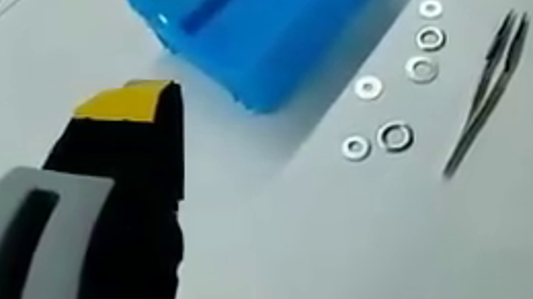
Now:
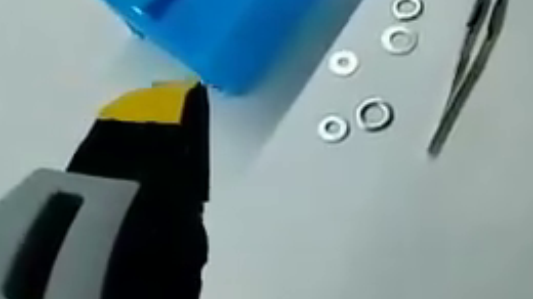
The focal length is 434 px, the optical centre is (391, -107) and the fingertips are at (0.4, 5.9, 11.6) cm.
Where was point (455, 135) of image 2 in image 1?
[470, 157]
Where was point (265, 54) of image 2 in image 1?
[294, 76]
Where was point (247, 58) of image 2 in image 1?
[277, 79]
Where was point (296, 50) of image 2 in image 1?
[323, 74]
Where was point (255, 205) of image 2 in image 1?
[274, 218]
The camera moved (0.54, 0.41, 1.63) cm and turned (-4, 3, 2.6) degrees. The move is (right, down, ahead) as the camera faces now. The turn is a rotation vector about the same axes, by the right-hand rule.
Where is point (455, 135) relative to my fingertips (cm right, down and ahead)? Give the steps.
In image 1: (470, 157)
Lens distortion: too large to triangulate
Estimated depth ~ 18.9 cm
Right of the camera ~ 3.2 cm
Down from the camera ~ 11.9 cm
From the fingertips = (right, down, depth) - fingertips = (3.2, 11.9, 18.9) - (0.4, 5.9, 11.6) = (2.8, 6.0, 7.3) cm
Between the fingers? no
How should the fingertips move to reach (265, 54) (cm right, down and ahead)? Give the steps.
In image 1: (294, 76)
Lens distortion: too large to triangulate
Estimated depth ~ 22.8 cm
Right of the camera ~ -7.2 cm
Down from the camera ~ 9.1 cm
From the fingertips = (right, down, depth) - fingertips = (-7.2, 9.1, 22.8) - (0.4, 5.9, 11.6) = (-7.6, 3.2, 11.2) cm
Between the fingers? no
